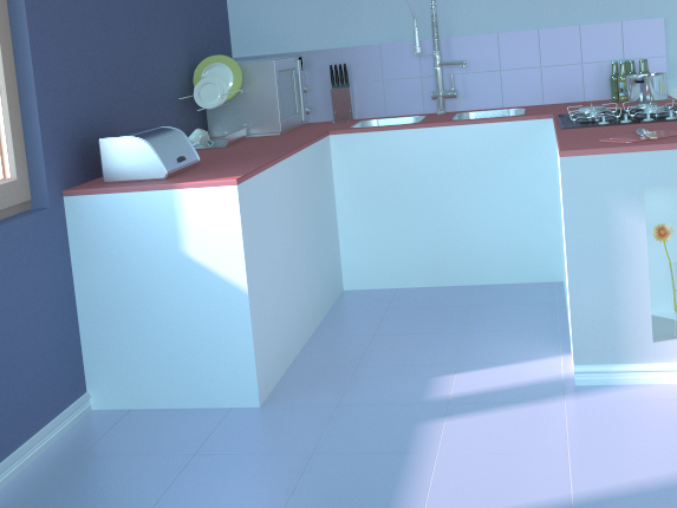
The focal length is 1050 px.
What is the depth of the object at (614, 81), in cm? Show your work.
Endpoints: (614, 60), (614, 102)
Actual span ≈ 19.4 cm
Span in the image = 102 − 60 = 42 px
Distance = focal length × actual span ÷ span in the image = 1050 × 19.4 ÷ 42 = 485.0 cm
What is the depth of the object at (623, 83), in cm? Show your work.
Endpoints: (624, 60), (623, 102)
Actual span ≈ 19.7 cm
Span in the image = √((624 − 623)² + (102 − 60)²) = 42 px
Distance = focal length × actual span ÷ span in the image = 1050 × 19.7 ÷ 42 = 492.5 cm
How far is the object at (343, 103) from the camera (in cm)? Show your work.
Endpoints: (339, 87), (343, 122)
Actual span ≈ 17.8 cm
Span in the image = √((343 − 339)² + (122 − 87)²) = 35 px
Distance = focal length × actual span ÷ span in the image = 1050 × 17.8 ÷ 35 = 534.0 cm
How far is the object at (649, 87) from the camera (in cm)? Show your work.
Endpoints: (626, 87), (667, 87)
Actual span ≈ 16.6 cm
Span in the image = 667 − 626 = 41 px
Distance = focal length × actual span ÷ span in the image = 1050 × 16.6 ÷ 41 = 425.1 cm
